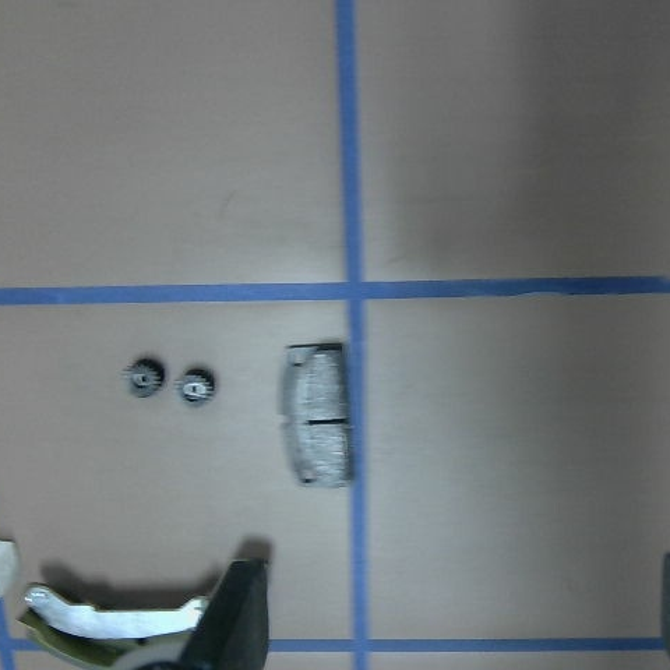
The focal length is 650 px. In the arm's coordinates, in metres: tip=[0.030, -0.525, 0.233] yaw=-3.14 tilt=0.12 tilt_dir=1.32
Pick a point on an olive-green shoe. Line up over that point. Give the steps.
Olive-green shoe: pixel (115, 617)
Where the gripper would land: (441, 345)
Error right in the image ≈ -0.211 m
Error up in the image ≈ -0.175 m
Image right, in the arm's axes = (cos(yaw), sin(yaw)) = (cos(-3.14), sin(-3.14)) = (-1.000, -0.002)
Image up, in the arm's axes = (-sin(yaw), cos(yaw)) = (0.002, -1.000)
Move = error right × image right + error up × image up = -0.211 × (-1.000, -0.002) + (-0.175) × (0.002, -1.000) = (0.211, 0.175) m
Goal = tip + move = (0.030, -0.525) + (0.211, 0.175) = (0.241, -0.350) m
Distance to move = √(0.211² + 0.175²) = 0.274 m
Lined up to begin with (within 0.02 m)? 0.274 ≥ 0.02, so no
